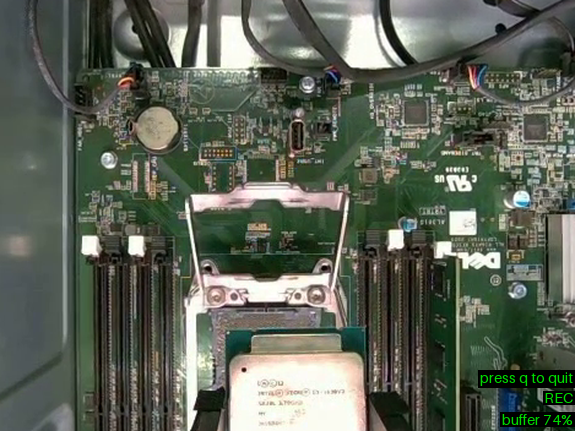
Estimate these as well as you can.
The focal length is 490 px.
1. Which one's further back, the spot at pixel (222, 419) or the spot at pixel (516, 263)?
the spot at pixel (516, 263)
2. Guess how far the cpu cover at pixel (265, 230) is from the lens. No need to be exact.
0.23 m
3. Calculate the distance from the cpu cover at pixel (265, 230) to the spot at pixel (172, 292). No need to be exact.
0.05 m
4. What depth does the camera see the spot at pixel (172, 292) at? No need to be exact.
0.23 m
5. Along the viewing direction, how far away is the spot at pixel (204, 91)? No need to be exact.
0.23 m
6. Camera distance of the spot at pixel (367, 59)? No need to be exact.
0.25 m
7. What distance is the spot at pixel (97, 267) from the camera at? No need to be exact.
0.22 m
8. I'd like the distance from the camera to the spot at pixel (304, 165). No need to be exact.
0.23 m
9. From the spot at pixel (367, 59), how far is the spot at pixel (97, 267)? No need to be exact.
0.17 m
